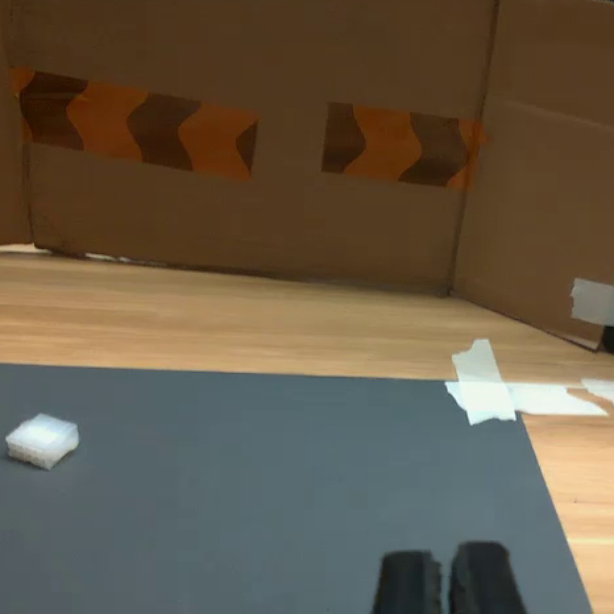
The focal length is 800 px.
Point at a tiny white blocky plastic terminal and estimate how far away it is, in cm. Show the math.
Pixel: (42, 439)
Opposite edges: (12, 431), (72, 450)
Size in pixels = sqrt((72 - 12)^2 + (450 - 431)^2) = 63 px
Physical size ≈ 3.1 cm
Depth = focal length * physical size / size in pixels = 800 * 3.1 / 63 = 39.4 cm
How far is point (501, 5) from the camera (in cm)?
53.4
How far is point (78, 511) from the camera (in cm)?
38.2
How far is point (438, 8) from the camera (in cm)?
54.1
